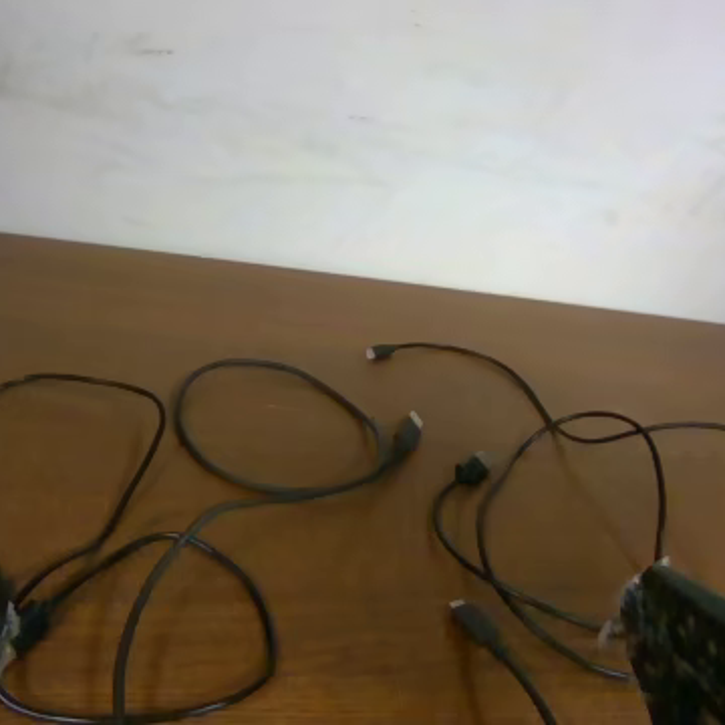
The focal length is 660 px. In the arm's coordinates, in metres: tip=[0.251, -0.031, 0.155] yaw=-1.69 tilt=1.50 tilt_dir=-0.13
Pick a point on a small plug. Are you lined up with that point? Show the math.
Small plug: at (472, 472)
Spot straight below the gripper: below the picture
Error right in the picture ≈ 0.117 m
Error up in the picture ≈ 0.250 m
Picture right, in the arm's axes = (cos(yaw), sin(yaw)) = (cos(-1.69), sin(-1.69)) = (-0.119, -0.993)
Picture up, in the arm's axes = (-sin(yaw), cos(yaw)) = (0.993, -0.119)
Move = error right × picture right + error up × picture up = 0.117 × (-0.119, -0.993) + 0.250 × (0.993, -0.119) = (0.234, -0.146) m
Target = tip + move = (0.251, -0.031) + (0.234, -0.146) = (0.485, -0.177) m
Length of the move = √(0.234² + (-0.146)²) = 0.276 m
Lined up (within 0.02 m)? 0.276 ≥ 0.02, so no
